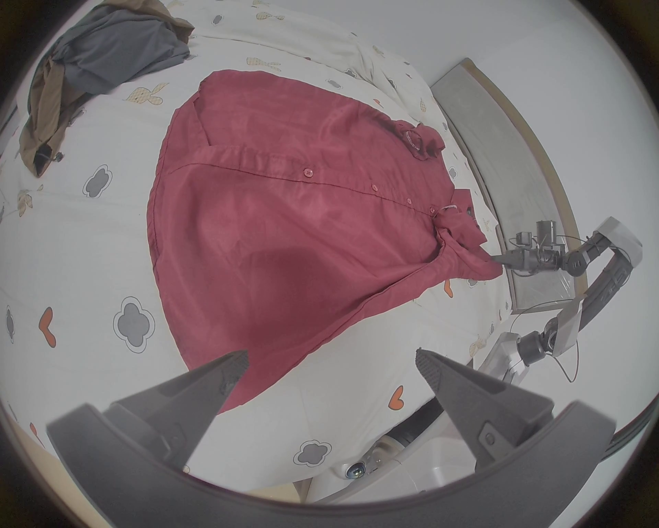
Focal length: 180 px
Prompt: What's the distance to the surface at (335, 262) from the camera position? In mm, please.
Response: Close to 191 millimetres.

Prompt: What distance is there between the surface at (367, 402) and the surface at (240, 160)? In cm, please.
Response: About 32.0 centimetres.

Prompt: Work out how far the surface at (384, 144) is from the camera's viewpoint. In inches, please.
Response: Approximately 12.8 inches.

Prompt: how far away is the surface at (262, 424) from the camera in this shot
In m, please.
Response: About 0.134 metres from the camera.

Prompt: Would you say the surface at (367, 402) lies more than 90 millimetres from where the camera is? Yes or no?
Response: yes

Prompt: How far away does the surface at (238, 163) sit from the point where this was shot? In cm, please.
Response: Around 15.6 centimetres.

